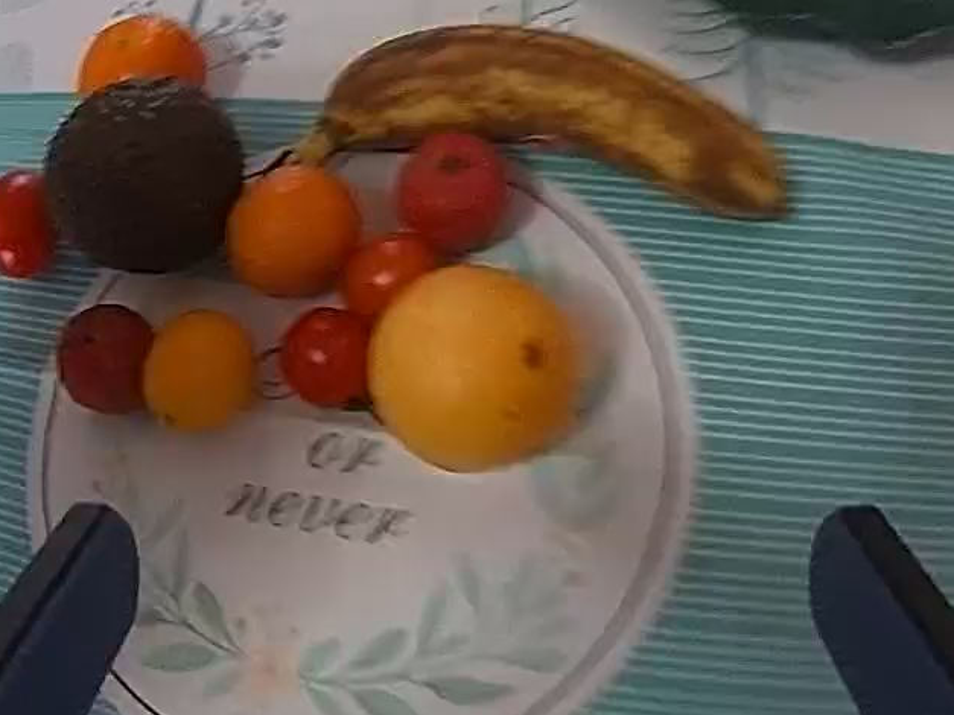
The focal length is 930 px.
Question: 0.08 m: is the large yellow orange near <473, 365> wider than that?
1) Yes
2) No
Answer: 2

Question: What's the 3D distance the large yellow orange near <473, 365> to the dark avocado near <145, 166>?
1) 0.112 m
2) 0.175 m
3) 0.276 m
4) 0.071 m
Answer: 1

